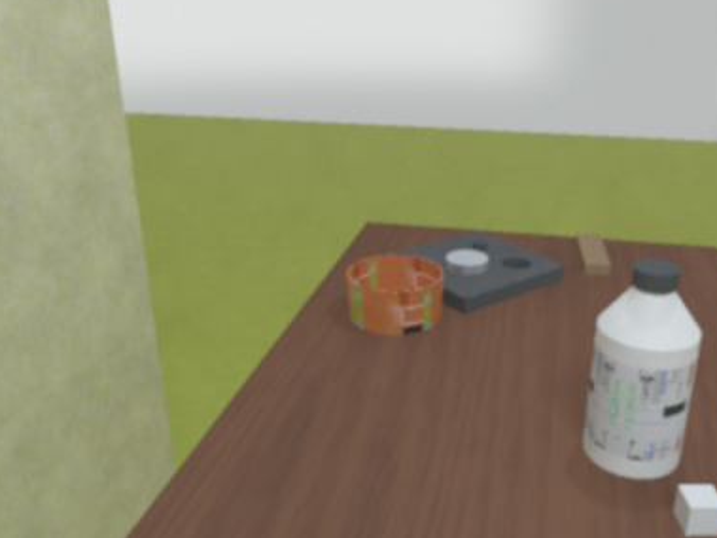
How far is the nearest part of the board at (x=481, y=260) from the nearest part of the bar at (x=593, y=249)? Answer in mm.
34 millimetres
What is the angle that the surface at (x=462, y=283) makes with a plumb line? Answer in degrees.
88 deg
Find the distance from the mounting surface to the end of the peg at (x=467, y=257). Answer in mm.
10 millimetres
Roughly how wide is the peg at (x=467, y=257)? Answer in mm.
46 millimetres
